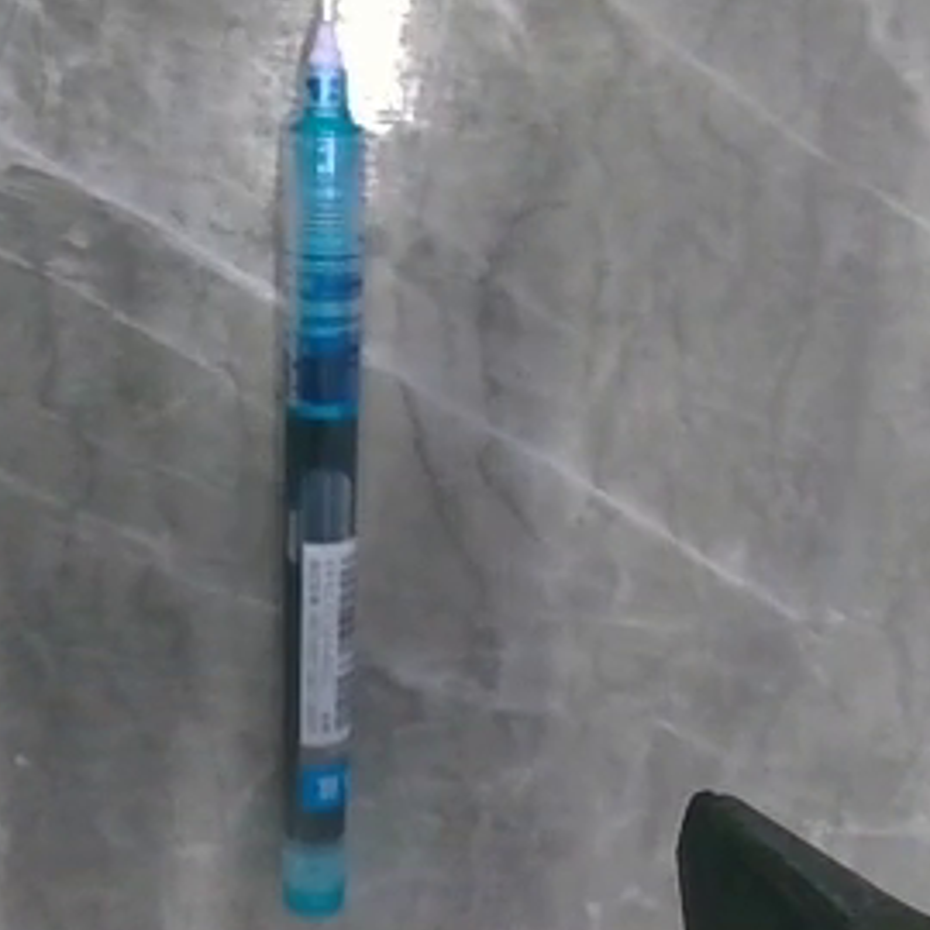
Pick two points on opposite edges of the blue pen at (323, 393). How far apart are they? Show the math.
Physical size: about 12.0 cm
Opposite edges: (319, 914), (326, 15)
Size in the image = sqrt((326 - 319)^2 + (914 - 15)^2) = 899 px
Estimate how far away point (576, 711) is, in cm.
20.1
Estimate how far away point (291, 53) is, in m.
0.16
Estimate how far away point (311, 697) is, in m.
0.18
